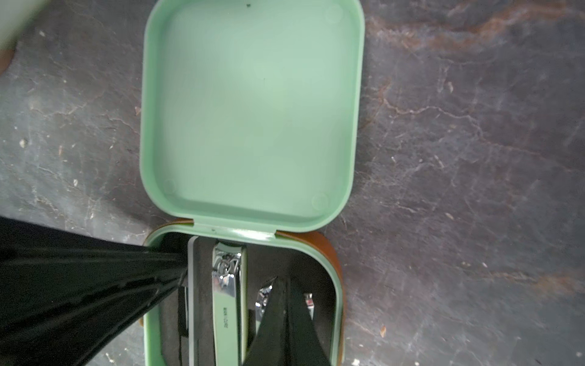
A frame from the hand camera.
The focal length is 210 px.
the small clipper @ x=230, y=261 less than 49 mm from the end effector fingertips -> Yes.
